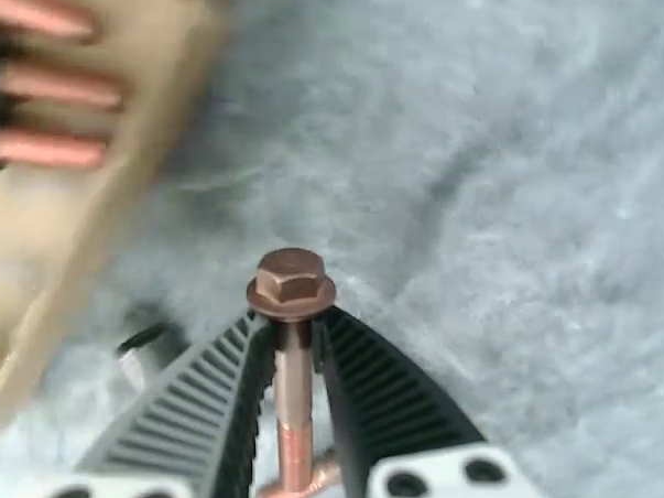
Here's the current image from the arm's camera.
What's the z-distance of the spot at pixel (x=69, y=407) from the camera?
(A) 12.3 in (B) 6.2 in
B
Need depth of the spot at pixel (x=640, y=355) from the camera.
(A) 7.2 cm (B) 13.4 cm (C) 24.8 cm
B
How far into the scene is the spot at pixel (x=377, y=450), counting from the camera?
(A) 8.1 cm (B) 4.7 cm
A
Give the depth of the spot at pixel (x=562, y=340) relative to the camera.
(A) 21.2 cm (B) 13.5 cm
B
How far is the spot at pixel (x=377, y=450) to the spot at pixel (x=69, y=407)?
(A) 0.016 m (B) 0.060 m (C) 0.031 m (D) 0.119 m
D
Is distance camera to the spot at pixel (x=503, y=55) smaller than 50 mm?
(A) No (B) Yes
A
